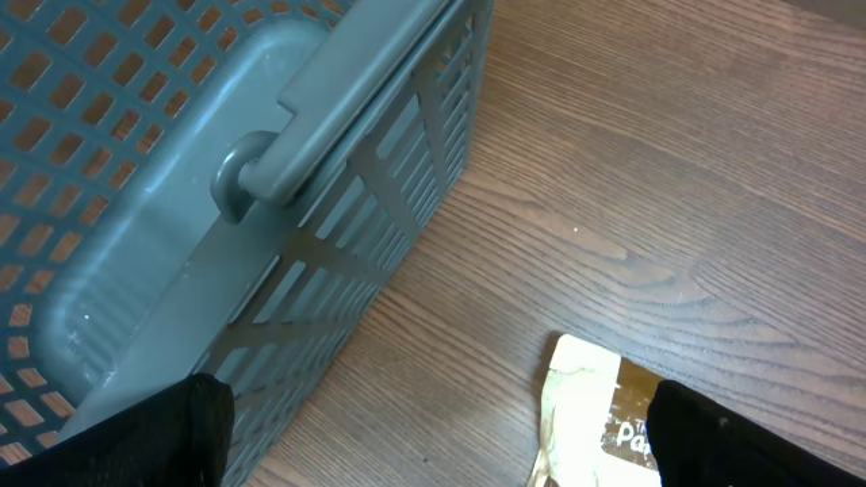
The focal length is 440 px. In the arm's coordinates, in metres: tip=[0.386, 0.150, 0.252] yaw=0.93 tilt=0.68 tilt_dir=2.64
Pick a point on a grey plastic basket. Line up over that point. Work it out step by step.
Grey plastic basket: at (245, 236)
Spot straight below the gripper: (468, 358)
Gap right in the image ~ -0.039 m
Gap up in the image ~ 0.034 m
Image right, in the arm's axes = (cos(yaw), sin(yaw)) = (cos(0.93), sin(0.93)) = (0.598, 0.802)
Image up, in the arm's axes = (-sin(yaw), cos(yaw)) = (-0.802, 0.598)
Move = gap right * image right + gap up * image up = -0.039 * (0.598, 0.802) + 0.034 * (-0.802, 0.598) = (-0.051, -0.011) m
Target = tip + move = (0.386, 0.150) + (-0.051, -0.011) = (0.335, 0.139) m
Length of the move = sqrt((-0.051)**2 + (-0.011)**2) = 0.052 m
Lined up to begin with (within 0.02 m)? 0.052 >= 0.02, so no
